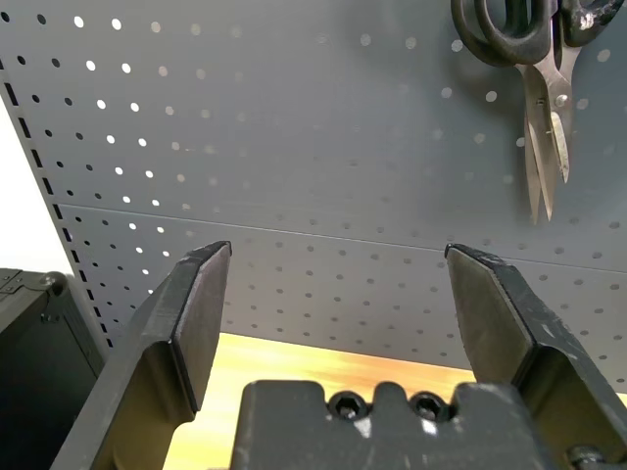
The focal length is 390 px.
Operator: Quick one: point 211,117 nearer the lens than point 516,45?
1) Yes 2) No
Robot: 2
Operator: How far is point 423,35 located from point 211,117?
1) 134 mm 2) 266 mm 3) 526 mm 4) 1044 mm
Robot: 1
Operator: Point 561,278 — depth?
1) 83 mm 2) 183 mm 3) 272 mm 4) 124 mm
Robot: 3
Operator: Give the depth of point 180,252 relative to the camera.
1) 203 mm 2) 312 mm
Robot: 2
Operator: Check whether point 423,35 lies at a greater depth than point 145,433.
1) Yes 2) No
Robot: 1
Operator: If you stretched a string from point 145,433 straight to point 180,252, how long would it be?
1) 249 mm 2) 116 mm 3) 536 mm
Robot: 1
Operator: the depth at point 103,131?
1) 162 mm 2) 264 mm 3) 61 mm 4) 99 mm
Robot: 2
